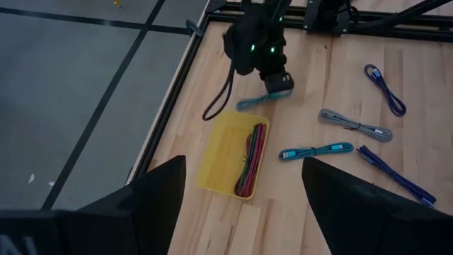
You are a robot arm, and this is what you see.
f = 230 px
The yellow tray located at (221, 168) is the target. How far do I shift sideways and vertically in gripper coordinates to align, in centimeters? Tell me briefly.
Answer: You'd move 2.8 centimeters to the left and 22.2 centimeters down.
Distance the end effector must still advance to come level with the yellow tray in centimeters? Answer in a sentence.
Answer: The approach depth from the fingertips to the yellow tray is about 39.0 centimeters.
